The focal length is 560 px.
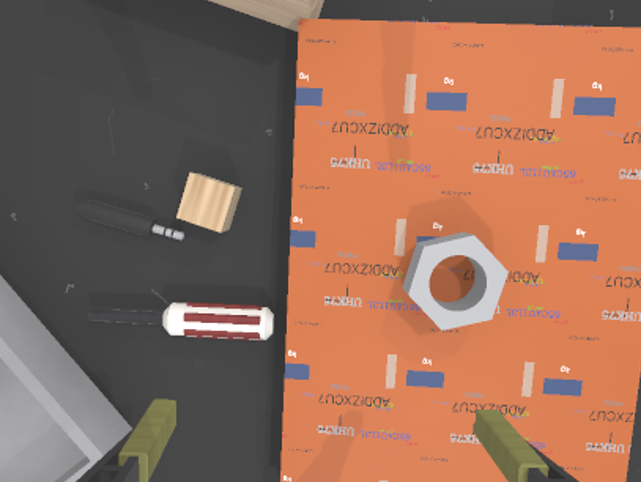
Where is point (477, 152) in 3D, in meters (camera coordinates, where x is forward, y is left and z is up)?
(0.219, -0.060, 0.034)

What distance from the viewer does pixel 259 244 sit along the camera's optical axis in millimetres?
249

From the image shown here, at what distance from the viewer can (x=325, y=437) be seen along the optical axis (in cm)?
23.0

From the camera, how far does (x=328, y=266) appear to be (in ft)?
0.734

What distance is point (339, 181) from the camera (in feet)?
0.724

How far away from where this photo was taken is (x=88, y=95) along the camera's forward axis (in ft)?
0.803

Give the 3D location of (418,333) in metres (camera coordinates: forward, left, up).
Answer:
(0.225, -0.039, -0.037)

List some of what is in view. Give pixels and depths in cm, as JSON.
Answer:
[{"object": "nut", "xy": [479, 292], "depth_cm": 21.3}, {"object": "screwdriver", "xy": [200, 320], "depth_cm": 23.7}, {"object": "cube", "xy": [208, 202], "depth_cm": 22.8}, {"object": "book", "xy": [545, 205], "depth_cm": 22.0}]

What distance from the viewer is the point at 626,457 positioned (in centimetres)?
22.8

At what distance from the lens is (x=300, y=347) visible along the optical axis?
8.93 inches

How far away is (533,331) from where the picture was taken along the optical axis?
22.5 centimetres
